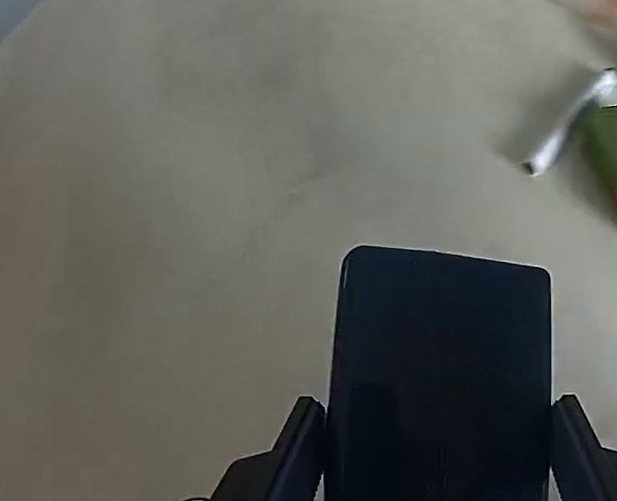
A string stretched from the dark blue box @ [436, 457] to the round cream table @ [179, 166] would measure 28.4 centimetres.
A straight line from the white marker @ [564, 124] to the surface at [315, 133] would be 16.5 centimetres long.
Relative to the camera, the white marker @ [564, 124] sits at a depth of 31.2 centimetres.
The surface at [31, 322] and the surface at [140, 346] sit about 8.8 centimetres from each other.
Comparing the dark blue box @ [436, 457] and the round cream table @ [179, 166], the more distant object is the round cream table.
